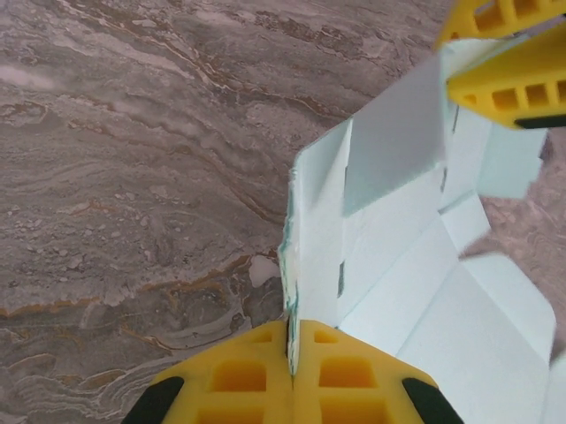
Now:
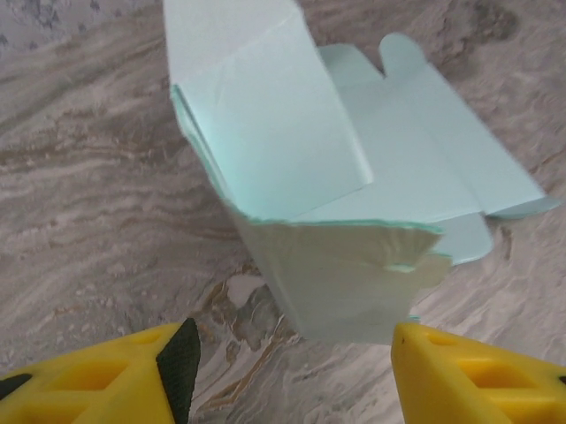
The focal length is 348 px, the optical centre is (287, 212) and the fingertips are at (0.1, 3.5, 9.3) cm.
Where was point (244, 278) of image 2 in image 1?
[267, 262]
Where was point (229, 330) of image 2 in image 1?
[240, 302]
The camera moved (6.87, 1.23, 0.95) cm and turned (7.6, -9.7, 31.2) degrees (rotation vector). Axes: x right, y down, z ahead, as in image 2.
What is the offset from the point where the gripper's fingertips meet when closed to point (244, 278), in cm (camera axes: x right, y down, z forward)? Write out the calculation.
In image 1: (267, 262)
Lens distortion: small
Without the rotation = (267, 262) rotated by (-7.6, 9.7, -31.2) degrees = (366, 296)
Disparity in x = 366 − 244 = 122 px
Pixels from centre = 366 − 287 = 79 px
Depth = (focal length × move right − pixels from centre × move ahead) / disparity = (348 × 6.87 − 79 × 0.95) / 122 = (2390.76 − 75.05) / 122 = 2315.71 / 122 = 19.0 cm
Right of the camera = (x − centre x) × depth / focal length = (244 − 287) × 19.0 / 348 = -2.3 cm
Down from the camera = (y − centre y) × depth / focal length = (278 − 212) × 19.0 / 348 = 3.6 cm
From the fingertips = (right, down, depth) − fingertips = (-2.3, 3.6, 19.0) − (0.1, 3.5, 9.3) = (-2.4, 0.1, 9.7) cm
Between the fingers? no
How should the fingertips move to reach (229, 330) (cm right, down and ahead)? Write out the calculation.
In image 1: (240, 302)
Lens distortion: small
Without the rotation = (240, 302) rotated by (-7.6, 9.7, -31.2) degrees = (364, 348)
Disparity in x = 364 − 229 = 135 px
Pixels from centre = 364 − 287 = 77 px
Depth = (focal length × move right − pixels from centre × move ahead) / disparity = (348 × 6.87 − 77 × 0.95) / 135 = (2390.76 − 73.15) / 135 = 2317.61 / 135 = 17.2 cm
Right of the camera = (x − centre x) × depth / focal length = (229 − 287) × 17.2 / 348 = -2.9 cm
Down from the camera = (y − centre y) × depth / focal length = (330 − 212) × 17.2 / 348 = 5.8 cm
From the fingertips = (right, down, depth) − fingertips = (-2.9, 5.8, 17.2) − (0.1, 3.5, 9.3) = (-3.0, 2.3, 7.9) cm
Between the fingers? no
